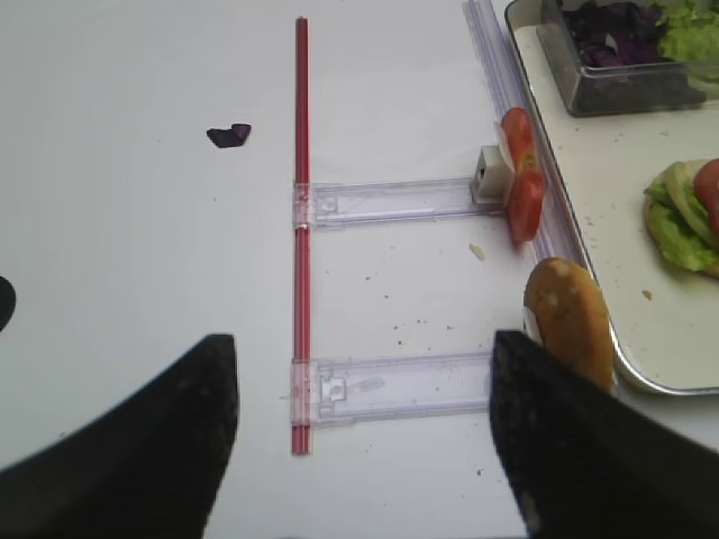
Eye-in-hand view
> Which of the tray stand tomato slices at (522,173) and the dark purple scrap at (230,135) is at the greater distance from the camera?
dark purple scrap
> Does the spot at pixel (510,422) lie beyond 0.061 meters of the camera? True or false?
True
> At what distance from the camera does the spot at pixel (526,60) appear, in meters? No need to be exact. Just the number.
0.49
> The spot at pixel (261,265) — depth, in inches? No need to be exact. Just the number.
15
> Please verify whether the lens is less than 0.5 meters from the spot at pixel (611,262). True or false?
True
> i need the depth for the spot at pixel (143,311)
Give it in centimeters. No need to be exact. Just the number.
37
